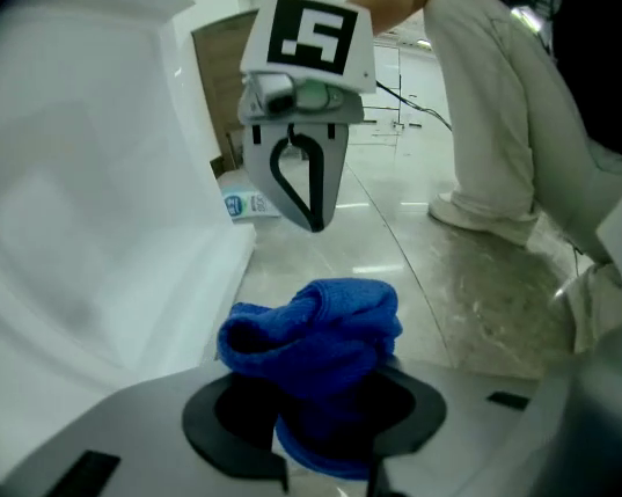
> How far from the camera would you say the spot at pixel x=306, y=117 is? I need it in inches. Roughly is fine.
Approx. 5 in.
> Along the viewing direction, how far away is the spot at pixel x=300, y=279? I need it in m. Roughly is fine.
Approx. 0.25 m.
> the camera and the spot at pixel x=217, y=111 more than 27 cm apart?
Yes.
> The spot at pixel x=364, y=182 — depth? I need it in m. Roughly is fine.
Approx. 0.54 m.
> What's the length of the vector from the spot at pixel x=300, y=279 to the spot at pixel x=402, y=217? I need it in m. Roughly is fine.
Approx. 0.27 m.
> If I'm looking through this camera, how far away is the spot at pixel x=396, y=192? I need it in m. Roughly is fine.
Approx. 0.47 m.
